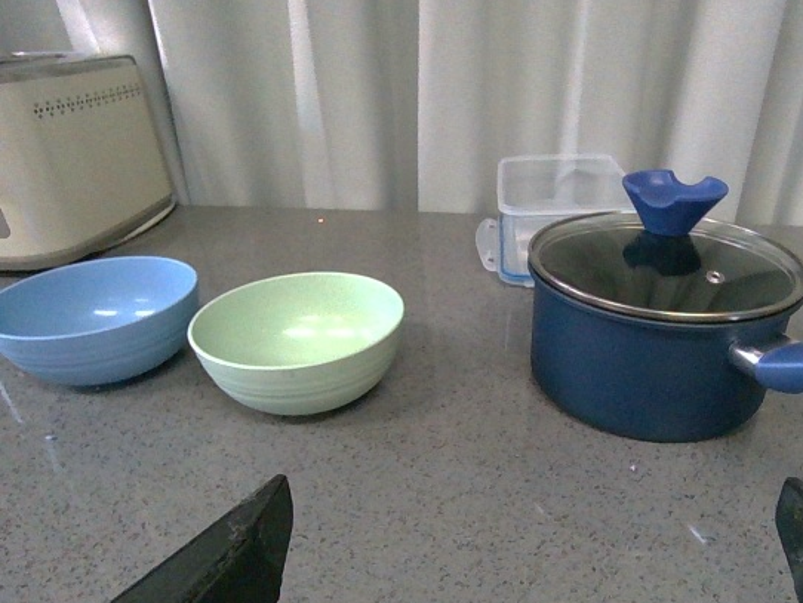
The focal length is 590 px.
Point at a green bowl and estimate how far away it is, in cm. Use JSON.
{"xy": [294, 344], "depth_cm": 43.0}
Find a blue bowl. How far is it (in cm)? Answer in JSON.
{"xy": [70, 344], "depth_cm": 35.6}
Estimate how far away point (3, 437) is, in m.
0.36
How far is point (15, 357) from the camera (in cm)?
36.9
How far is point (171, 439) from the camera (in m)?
0.36
